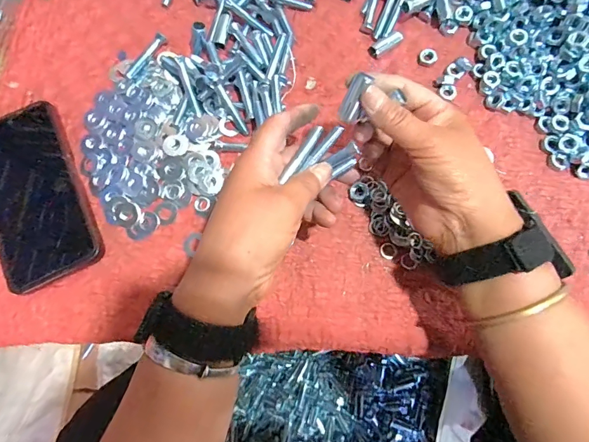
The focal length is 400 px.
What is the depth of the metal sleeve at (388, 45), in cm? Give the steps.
Endpoints: (370, 54), (401, 33)
Real span ≈ 3.8 cm
Apparent span = √((401 - 370)² + (54 - 33)²) = 37 px
Depth = focal length · real span / apparent span = 400 · 3.8 / 37 = 41.1 cm
